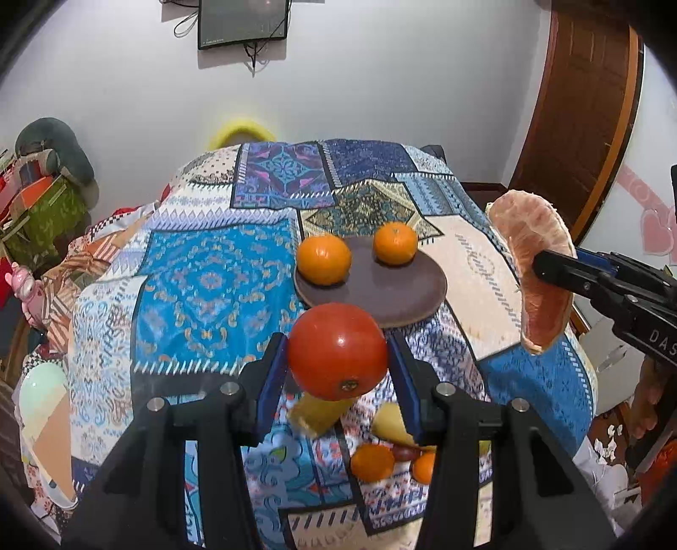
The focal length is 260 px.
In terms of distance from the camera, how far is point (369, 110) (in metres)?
1.20

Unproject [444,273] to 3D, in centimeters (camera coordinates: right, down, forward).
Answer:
(15.2, 0.1, 35.6)

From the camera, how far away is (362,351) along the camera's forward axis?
0.341ft

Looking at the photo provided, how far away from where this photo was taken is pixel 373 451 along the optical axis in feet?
0.57

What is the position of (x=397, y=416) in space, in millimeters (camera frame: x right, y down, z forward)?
(48, 119, 189)

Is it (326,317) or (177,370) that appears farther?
(177,370)

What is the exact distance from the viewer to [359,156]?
1.874 ft

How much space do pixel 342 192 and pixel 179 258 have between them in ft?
1.07

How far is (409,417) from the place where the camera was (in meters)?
0.07

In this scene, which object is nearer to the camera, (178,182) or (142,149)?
(178,182)

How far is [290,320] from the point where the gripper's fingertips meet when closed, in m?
0.16

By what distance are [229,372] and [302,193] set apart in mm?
369

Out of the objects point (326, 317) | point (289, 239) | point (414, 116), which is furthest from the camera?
point (414, 116)

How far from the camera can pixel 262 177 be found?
1.566 feet

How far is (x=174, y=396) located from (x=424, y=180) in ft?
1.97

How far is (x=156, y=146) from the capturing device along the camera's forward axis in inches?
36.91

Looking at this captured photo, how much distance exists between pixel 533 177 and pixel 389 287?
6.780ft

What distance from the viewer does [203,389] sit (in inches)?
8.40

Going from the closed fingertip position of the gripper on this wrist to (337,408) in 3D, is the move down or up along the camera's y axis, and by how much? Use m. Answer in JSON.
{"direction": "down", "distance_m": 0.080}

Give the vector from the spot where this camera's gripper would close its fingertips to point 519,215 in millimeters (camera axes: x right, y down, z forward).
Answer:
(113, -71, 1)

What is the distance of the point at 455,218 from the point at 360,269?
27.0 cm

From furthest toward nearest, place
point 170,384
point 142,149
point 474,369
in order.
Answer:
point 142,149
point 474,369
point 170,384

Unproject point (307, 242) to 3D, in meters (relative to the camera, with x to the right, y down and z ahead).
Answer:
(-0.038, -0.036, 0.307)

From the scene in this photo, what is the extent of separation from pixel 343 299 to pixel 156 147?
128.9cm

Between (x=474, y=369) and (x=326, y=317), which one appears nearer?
(x=326, y=317)

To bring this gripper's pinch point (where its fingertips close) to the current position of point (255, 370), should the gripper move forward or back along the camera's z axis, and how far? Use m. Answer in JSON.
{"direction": "back", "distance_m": 0.043}

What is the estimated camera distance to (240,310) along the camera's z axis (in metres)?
0.28
